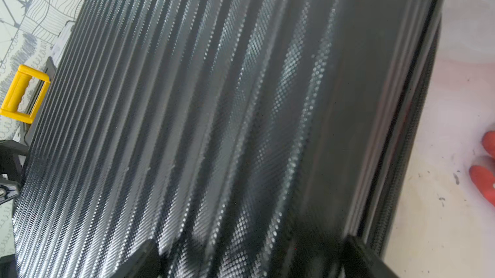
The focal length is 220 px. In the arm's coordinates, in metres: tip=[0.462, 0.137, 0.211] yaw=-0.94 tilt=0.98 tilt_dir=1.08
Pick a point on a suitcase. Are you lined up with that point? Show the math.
Suitcase: pixel (230, 113)
Where the gripper would land if it went straight down: (249, 252)
Gap right in the image: about 0.003 m
Gap up in the image: about 0.052 m
Image right, in the arm's axes = (cos(yaw), sin(yaw)) = (cos(-0.94), sin(-0.94)) = (0.590, -0.808)
Image up, in the arm's axes = (-sin(yaw), cos(yaw)) = (0.808, 0.590)
Move = gap right * image right + gap up * image up = 0.003 * (0.590, -0.808) + 0.052 * (0.808, 0.590) = (0.044, 0.028) m
Target = tip + move = (0.462, 0.137) + (0.044, 0.028) = (0.506, 0.165) m
Distance to move = sqrt(0.044^2 + 0.028^2) = 0.052 m
Lined up (within 0.02 m)? 0.052 >= 0.02, so no
